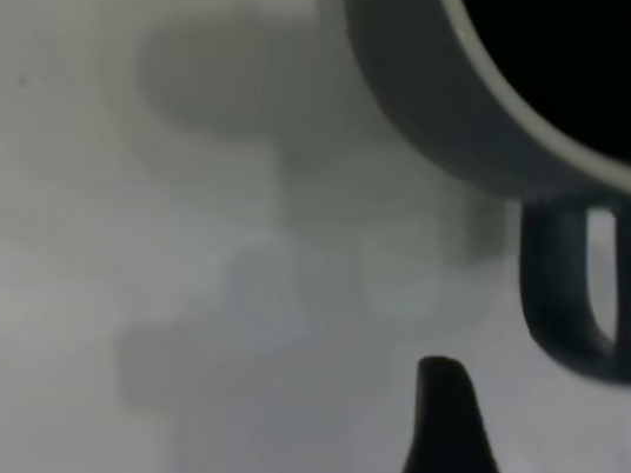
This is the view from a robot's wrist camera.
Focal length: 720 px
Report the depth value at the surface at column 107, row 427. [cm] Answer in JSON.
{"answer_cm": 21.4}
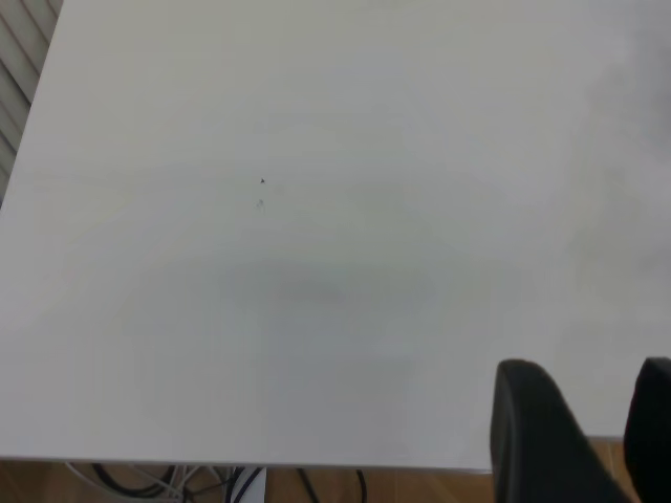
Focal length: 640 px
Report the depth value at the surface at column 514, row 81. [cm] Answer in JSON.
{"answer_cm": 59.5}
